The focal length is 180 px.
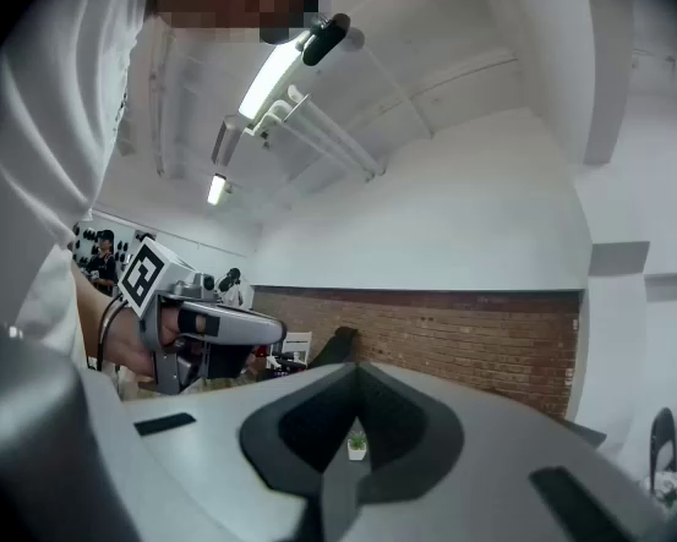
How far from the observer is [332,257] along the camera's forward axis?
2234 millimetres

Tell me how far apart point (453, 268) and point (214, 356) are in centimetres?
136.6

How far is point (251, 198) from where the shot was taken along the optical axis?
364.0cm

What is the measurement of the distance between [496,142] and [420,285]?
1380 mm

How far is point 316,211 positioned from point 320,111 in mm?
1566

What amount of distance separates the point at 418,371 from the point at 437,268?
83.1 centimetres

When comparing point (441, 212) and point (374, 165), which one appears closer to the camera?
point (441, 212)

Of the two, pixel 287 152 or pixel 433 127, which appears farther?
pixel 287 152

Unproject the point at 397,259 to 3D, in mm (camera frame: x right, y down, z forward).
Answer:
(504, -96, 1538)

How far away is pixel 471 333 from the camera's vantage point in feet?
3.487

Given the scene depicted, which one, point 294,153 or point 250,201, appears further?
point 250,201

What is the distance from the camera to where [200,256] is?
12.785 feet

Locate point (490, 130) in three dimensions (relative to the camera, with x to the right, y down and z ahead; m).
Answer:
(1.277, -1.242, 1.059)

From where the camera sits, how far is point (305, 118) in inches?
55.71

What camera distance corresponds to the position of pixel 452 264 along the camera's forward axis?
1170mm

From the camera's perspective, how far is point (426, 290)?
1298mm

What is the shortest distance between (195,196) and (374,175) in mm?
4254

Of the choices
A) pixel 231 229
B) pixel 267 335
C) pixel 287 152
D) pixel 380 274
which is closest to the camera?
pixel 267 335

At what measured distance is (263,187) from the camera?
317.4cm

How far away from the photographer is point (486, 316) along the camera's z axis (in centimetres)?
101.5

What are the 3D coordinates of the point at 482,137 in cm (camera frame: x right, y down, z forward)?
(121.0, -116.9, 110.8)

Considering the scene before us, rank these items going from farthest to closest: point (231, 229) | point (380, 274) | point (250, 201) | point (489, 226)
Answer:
point (231, 229)
point (250, 201)
point (380, 274)
point (489, 226)

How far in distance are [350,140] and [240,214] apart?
387.2 cm
